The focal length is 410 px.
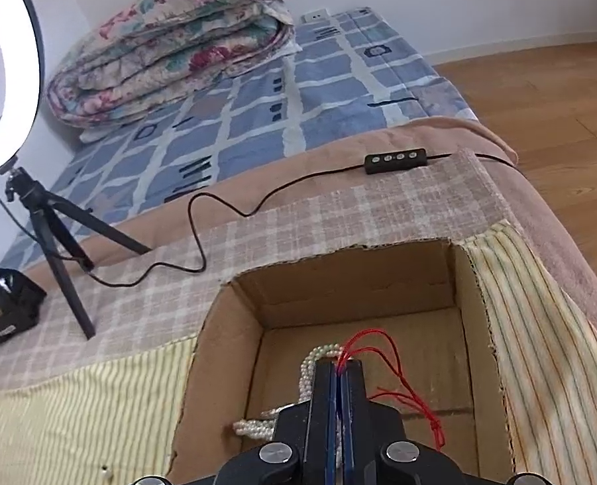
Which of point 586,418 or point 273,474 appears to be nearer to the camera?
point 273,474

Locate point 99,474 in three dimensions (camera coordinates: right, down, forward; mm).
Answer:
(-170, 187, 269)

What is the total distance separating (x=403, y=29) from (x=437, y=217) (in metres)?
1.313

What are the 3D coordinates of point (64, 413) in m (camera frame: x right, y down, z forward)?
(-0.237, 0.163, 0.332)

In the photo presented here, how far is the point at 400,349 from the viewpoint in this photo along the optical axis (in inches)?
10.20

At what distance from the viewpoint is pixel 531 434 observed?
7.39 inches

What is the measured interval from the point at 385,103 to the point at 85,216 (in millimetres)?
450

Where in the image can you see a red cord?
[392, 356]

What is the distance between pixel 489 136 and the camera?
1.433 feet

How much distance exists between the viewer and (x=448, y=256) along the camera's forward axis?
24.2 cm

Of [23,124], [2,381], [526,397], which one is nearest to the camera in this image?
[526,397]

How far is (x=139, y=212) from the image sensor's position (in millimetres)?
617

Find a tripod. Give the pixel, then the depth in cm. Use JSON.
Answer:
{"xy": [44, 220], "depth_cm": 38.8}

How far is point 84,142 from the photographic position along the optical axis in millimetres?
1097

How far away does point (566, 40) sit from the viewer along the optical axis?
1.289 metres

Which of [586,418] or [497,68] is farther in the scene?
[497,68]

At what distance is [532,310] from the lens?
9.52 inches

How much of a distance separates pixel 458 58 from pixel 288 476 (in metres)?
1.674

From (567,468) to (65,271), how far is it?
19.16 inches
